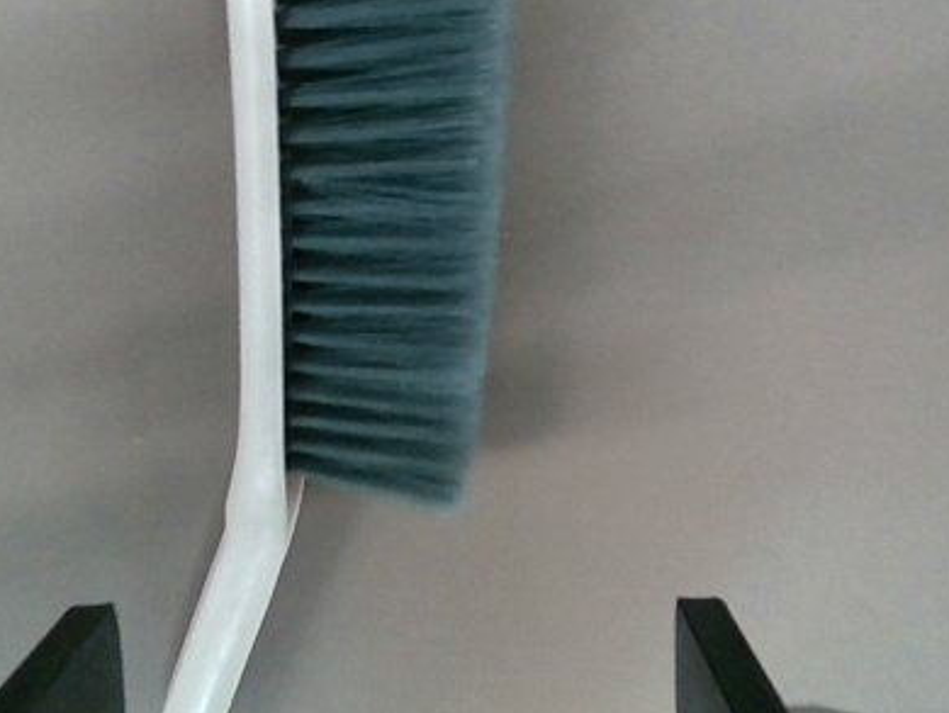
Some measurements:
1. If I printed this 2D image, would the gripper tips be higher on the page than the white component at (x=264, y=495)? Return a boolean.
false
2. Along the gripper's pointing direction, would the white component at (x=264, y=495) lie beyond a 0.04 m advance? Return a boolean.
true
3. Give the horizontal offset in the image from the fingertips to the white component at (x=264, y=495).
1.5 in left
